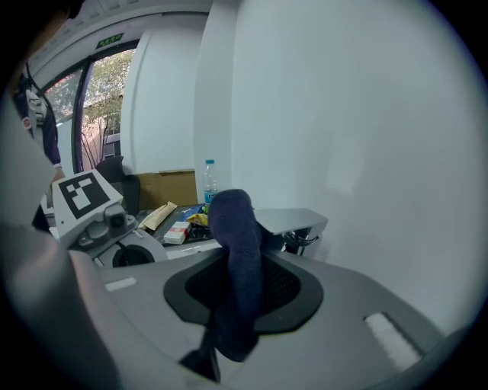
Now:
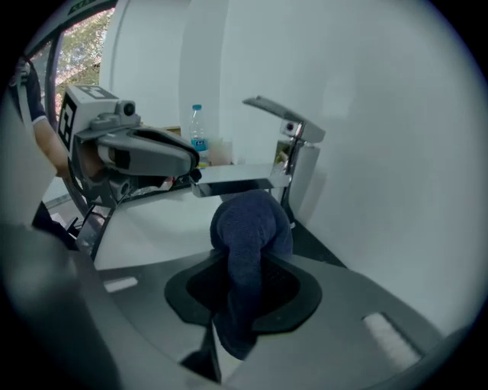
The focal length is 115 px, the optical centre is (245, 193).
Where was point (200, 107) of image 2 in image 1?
[212, 161]
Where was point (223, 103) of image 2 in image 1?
[233, 156]
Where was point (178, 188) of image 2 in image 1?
[191, 242]
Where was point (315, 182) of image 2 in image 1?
[321, 251]
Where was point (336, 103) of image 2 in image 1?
[341, 179]
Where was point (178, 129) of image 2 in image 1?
[193, 175]
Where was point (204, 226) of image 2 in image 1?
hidden
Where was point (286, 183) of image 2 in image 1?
hidden
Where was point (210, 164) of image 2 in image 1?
hidden
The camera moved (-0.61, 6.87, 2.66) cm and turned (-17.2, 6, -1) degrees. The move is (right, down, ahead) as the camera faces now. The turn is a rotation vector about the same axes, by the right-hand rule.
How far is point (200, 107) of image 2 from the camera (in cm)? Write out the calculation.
Match in image 1: (212, 161)
Lens distortion: too large to triangulate
Depth: about 31.4 cm
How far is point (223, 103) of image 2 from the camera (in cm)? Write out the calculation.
Match in image 1: (233, 156)
Lens distortion: too large to triangulate
Depth: about 45.0 cm
